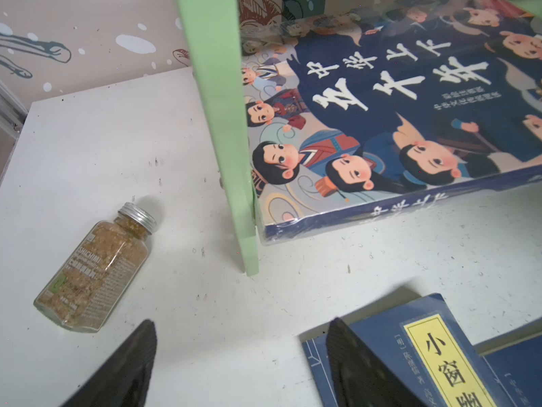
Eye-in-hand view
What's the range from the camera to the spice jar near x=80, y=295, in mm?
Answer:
201
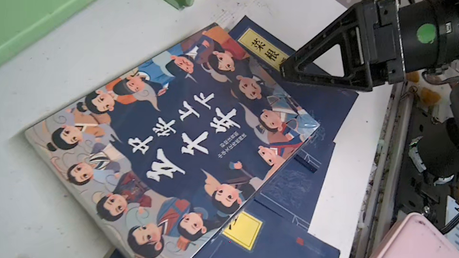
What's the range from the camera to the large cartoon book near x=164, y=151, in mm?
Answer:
295
